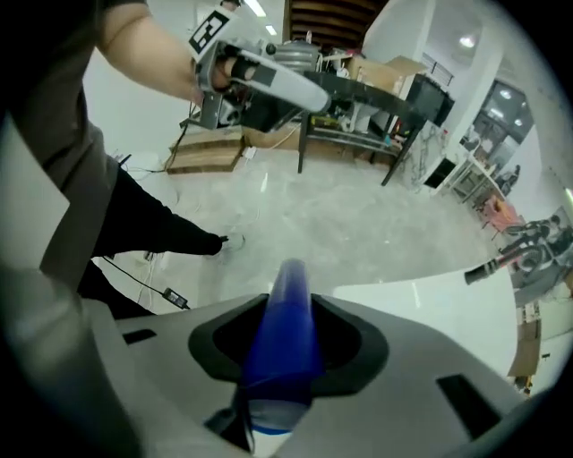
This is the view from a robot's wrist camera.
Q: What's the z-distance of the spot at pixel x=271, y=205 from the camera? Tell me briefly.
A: Approximately 104.5 centimeters.
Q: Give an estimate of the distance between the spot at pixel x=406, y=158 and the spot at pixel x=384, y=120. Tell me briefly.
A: It comes to 60.2 centimeters.
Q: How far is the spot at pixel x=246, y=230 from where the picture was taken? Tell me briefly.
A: 92.3 centimeters, roughly.
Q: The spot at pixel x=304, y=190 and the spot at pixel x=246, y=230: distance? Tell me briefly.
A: Around 60.0 centimeters, point to point.
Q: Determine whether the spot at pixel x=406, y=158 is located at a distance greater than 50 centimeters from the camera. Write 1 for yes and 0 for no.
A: 1
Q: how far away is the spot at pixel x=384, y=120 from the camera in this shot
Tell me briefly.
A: Maybe 128.8 centimeters.
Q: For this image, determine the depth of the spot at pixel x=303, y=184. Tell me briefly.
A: The spot at pixel x=303, y=184 sits about 118.1 centimeters away.
